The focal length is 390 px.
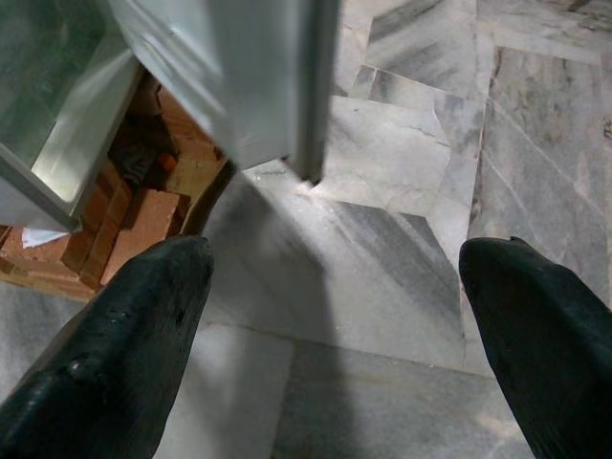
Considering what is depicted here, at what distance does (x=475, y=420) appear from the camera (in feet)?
2.285

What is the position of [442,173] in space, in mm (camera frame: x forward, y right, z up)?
(919, 322, 124)

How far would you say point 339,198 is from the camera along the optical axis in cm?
87.2

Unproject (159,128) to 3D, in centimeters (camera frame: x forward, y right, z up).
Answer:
(80.9, -31.3, 20.4)

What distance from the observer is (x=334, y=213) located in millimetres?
855

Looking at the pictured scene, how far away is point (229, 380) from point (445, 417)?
1.304 feet

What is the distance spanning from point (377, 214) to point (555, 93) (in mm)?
657

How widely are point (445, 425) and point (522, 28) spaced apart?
3.767 ft

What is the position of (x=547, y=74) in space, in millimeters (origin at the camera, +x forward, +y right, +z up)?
(1086, 680, 429)

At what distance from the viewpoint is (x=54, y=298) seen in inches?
29.65

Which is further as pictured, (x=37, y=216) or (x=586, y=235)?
(x=586, y=235)

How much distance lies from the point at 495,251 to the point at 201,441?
70.9 centimetres

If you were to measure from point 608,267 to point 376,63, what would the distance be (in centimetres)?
74.9

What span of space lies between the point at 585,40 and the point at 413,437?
4.058 feet

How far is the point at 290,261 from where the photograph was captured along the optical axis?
0.802 metres

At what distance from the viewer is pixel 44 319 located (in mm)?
730

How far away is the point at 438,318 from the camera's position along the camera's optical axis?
77.3 centimetres

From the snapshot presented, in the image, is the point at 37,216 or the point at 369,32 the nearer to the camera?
the point at 37,216

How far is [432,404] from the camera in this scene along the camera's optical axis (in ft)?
2.307

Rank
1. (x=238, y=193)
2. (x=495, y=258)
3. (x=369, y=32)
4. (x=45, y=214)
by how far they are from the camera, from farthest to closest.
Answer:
(x=369, y=32), (x=238, y=193), (x=45, y=214), (x=495, y=258)

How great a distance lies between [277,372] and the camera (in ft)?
2.324

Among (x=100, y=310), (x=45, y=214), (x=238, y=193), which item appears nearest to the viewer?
(x=100, y=310)
